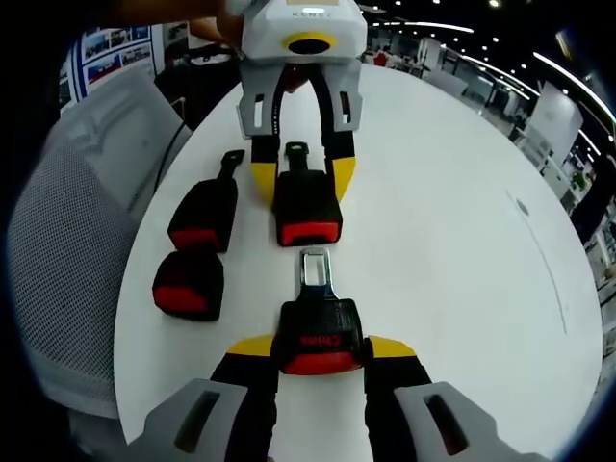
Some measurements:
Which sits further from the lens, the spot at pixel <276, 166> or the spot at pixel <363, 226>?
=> The spot at pixel <363, 226>.
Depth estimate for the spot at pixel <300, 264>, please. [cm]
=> 15.9 cm.
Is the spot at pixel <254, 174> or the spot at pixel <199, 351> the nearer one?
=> The spot at pixel <199, 351>.
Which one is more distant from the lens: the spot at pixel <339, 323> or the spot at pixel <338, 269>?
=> The spot at pixel <338, 269>.
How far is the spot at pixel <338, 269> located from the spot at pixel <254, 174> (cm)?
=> 10.5 cm.
